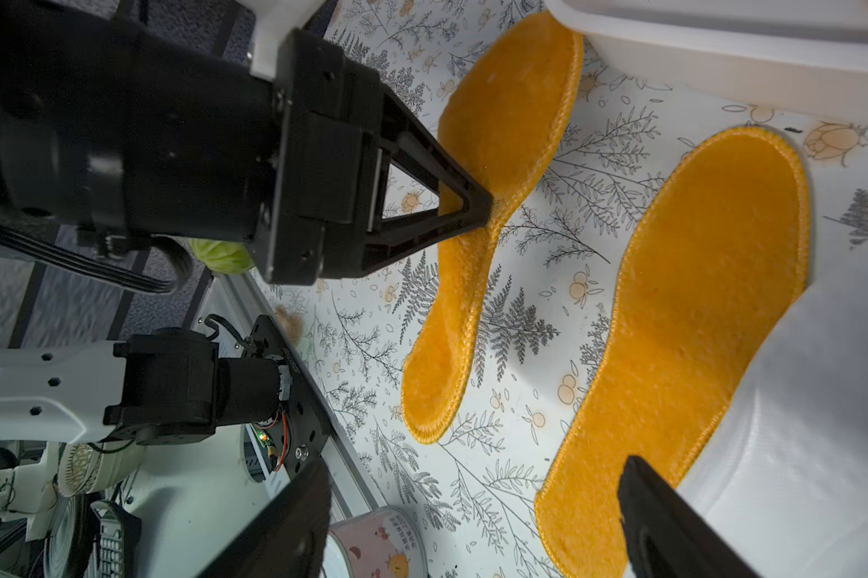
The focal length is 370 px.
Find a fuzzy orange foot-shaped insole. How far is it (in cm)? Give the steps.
Pixel: (713, 270)
Opposite edges: (545, 545), (788, 145)
Span in pixels = sqrt((788 - 545)^2 + (545 - 145)^2) = 468 px
True span ≈ 23.5 cm
Depth = focal length * true span / span in pixels = 370 * 23.5 / 468 = 18.6 cm
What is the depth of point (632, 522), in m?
0.093
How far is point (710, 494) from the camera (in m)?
0.171
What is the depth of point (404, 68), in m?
0.394
